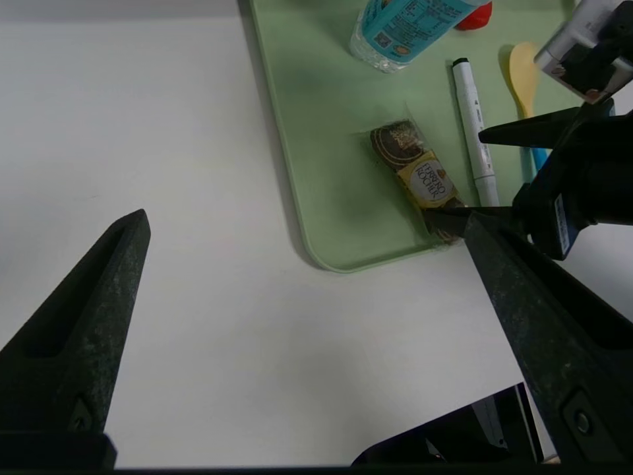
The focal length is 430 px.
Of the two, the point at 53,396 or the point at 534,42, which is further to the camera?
the point at 534,42

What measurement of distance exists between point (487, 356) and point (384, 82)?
267mm

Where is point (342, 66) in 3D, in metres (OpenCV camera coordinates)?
(0.022, -0.150, 0.378)

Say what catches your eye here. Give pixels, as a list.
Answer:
- water bottle (402,26)
- red toy (478,17)

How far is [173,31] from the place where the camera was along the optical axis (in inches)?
12.63

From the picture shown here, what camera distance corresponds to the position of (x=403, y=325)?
37.1 centimetres

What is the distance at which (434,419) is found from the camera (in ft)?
1.222

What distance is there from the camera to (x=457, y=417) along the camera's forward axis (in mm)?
465

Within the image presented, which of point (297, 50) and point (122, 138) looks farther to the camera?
point (297, 50)

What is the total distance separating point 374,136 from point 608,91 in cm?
16.6

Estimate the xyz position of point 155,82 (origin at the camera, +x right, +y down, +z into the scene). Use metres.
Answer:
(-0.121, -0.117, 0.311)

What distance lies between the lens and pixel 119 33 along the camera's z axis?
0.304 metres

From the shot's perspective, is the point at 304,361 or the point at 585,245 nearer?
the point at 304,361

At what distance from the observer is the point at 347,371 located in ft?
1.132

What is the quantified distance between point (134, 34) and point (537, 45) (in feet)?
1.366

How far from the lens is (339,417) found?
1.107 ft

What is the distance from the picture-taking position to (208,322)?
0.305 metres

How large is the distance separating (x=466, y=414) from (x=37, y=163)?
0.469 metres
